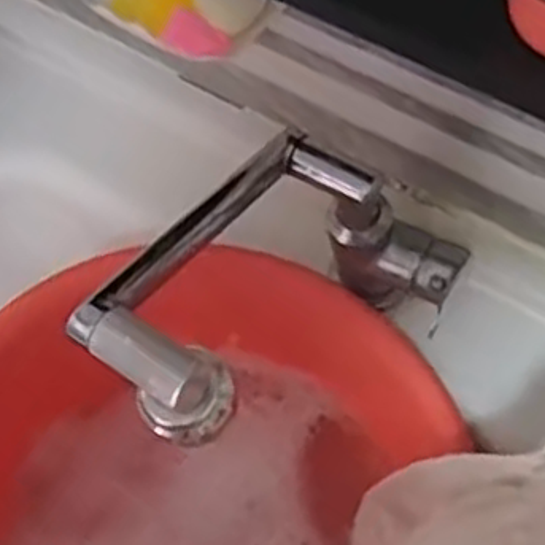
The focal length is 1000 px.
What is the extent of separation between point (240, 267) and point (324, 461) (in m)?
0.160

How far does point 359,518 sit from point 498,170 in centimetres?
25.7

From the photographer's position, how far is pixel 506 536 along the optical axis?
0.560 meters

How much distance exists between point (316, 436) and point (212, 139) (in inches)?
10.24

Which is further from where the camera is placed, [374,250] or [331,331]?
[331,331]

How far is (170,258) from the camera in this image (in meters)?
0.536

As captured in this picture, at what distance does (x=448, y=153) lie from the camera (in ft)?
2.211

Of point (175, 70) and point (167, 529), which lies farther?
point (175, 70)

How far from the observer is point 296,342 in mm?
787

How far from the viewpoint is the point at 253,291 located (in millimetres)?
776

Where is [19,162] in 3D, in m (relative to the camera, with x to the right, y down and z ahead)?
(-0.216, -0.094, 0.853)

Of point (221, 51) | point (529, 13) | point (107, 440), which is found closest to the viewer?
point (529, 13)

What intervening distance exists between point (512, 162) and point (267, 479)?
28.1 cm

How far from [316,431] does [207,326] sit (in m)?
0.117

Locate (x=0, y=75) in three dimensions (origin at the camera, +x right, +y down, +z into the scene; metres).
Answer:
(-0.242, -0.176, 0.892)

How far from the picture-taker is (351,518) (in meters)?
0.707

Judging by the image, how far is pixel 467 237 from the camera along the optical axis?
2.375 feet

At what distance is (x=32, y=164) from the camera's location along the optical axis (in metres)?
0.850

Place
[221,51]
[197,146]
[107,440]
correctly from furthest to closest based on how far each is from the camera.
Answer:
[197,146] → [107,440] → [221,51]

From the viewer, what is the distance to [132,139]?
2.699 ft

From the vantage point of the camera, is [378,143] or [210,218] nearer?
[210,218]

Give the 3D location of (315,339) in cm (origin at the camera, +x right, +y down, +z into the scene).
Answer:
(3.4, 5.2, 78.9)

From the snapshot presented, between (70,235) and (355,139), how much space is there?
10.03 inches
